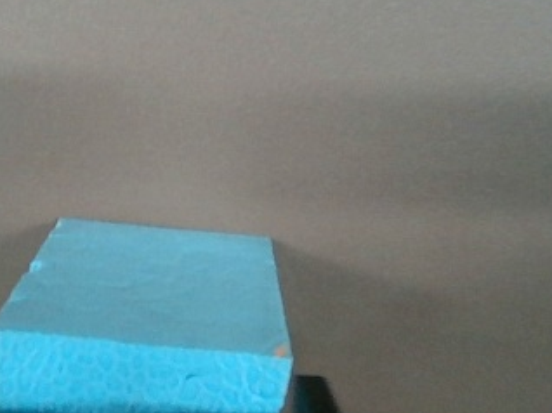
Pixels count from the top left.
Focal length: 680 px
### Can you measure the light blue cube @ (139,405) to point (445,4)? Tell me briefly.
The real-world distance between the light blue cube @ (139,405) and point (445,4) is approximately 0.118 m.

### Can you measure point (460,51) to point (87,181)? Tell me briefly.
The real-world distance between point (460,51) and point (87,181) is approximately 0.101 m.

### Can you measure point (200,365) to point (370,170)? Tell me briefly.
The real-world distance between point (200,365) and point (370,170) is approximately 0.079 m.

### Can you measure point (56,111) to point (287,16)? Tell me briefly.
The real-world distance between point (56,111) and point (287,16) is approximately 0.063 m.

